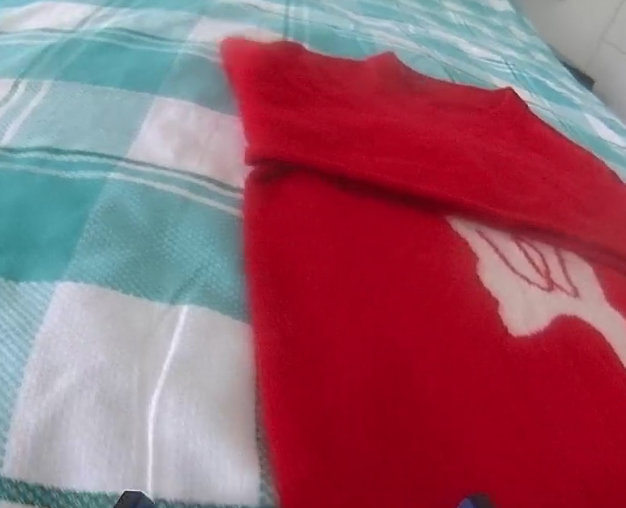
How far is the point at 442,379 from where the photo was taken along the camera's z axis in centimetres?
17.8

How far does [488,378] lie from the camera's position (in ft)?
0.611

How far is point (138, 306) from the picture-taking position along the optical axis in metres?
0.167

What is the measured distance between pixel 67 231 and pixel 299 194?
0.113 meters

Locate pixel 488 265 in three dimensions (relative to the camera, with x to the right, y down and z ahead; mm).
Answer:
(93, 3, 254)

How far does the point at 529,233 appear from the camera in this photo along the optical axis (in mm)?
299

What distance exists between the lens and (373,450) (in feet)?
0.471

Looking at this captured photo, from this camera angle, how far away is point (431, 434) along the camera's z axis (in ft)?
0.511

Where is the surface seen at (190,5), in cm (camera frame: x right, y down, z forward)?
(-11.7, -25.8, 44.8)

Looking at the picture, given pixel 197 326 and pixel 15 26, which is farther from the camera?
pixel 15 26

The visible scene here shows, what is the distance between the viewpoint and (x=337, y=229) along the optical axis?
0.236m

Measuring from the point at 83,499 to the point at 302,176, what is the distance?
19.3 cm

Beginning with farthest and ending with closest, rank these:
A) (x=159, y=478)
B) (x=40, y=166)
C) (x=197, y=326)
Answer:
(x=40, y=166)
(x=197, y=326)
(x=159, y=478)

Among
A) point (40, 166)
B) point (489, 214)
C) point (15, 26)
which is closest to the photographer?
point (40, 166)

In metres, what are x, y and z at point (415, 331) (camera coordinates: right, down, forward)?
(0.041, 0.030, 0.196)

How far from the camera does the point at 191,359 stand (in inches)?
6.18

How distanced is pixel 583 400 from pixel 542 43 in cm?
131.0

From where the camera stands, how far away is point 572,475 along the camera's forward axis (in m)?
0.159

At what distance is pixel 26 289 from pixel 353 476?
13.0 cm

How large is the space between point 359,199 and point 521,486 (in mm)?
164

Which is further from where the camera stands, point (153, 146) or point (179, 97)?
point (179, 97)

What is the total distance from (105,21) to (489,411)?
408mm

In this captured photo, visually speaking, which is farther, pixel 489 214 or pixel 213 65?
pixel 213 65
